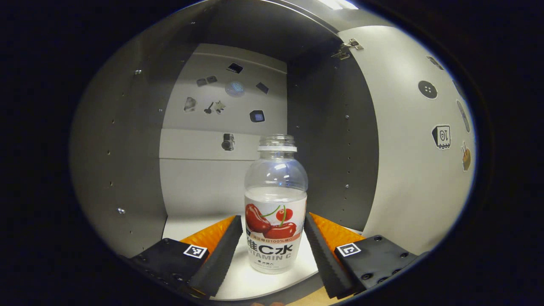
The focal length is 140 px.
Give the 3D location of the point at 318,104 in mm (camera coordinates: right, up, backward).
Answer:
(120, 142, -303)

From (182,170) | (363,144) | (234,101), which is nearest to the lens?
(363,144)

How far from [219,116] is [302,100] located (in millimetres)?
231

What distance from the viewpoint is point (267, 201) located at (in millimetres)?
105

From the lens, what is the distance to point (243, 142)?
0.333 metres

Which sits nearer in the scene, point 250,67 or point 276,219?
point 276,219

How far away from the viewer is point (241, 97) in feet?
1.126

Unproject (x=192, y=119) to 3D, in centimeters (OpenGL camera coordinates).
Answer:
(-18.6, 9.4, -27.7)

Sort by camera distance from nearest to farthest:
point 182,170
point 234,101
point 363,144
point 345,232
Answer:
point 345,232
point 363,144
point 182,170
point 234,101

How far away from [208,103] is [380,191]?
42.6 centimetres

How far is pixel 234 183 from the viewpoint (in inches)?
12.70

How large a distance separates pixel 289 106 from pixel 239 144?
0.689 feet

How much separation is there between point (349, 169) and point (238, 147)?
0.256 m

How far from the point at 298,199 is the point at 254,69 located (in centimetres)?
45.4

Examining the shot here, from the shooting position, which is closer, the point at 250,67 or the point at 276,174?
the point at 276,174

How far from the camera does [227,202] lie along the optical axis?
312 millimetres

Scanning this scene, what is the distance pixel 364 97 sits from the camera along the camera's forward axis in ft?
0.644

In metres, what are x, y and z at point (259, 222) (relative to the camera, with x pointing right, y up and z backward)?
(-0.010, -0.068, -0.105)

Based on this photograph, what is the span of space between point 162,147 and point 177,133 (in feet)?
0.171

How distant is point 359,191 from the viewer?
0.205m

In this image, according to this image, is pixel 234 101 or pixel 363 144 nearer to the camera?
pixel 363 144

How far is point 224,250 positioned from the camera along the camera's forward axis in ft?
0.254

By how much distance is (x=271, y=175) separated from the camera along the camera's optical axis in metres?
0.117
